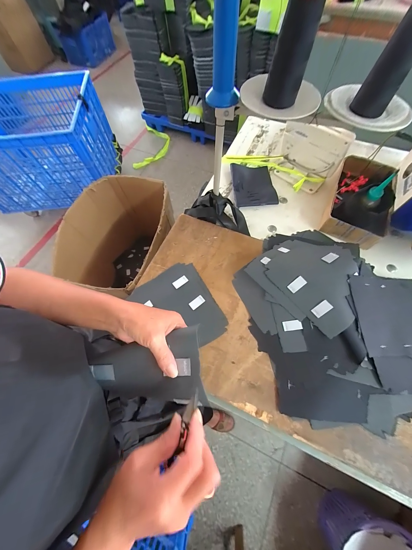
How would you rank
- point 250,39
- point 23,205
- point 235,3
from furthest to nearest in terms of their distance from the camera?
point 23,205, point 250,39, point 235,3

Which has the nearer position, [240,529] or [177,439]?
[177,439]

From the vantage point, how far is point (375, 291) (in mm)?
447

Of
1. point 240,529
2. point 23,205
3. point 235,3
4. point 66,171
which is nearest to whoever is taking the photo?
point 235,3

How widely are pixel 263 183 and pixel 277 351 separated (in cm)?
50.9

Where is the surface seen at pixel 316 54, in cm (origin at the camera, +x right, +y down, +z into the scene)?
(60.1, -119.6, 107.7)

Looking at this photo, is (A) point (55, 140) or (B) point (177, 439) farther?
(A) point (55, 140)

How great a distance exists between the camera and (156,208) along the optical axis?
3.673ft

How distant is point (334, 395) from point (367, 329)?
0.146 m

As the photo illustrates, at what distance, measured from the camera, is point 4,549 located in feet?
0.418

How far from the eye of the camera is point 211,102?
341 mm

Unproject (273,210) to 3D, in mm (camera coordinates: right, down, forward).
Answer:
(208, -199, 610)

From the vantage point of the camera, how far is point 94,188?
949mm

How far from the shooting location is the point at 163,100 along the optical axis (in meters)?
2.149

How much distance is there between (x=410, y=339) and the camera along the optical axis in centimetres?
42.9

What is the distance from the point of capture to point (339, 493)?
0.957 m

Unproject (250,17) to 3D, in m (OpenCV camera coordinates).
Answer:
(0.278, -1.613, 1.246)

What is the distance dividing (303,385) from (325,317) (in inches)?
5.53

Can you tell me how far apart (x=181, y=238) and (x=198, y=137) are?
6.382 feet

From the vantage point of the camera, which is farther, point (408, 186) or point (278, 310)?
point (408, 186)

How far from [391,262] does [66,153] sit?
1.795 meters

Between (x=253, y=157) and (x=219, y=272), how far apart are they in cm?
46.4

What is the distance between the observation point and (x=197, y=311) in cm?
47.1
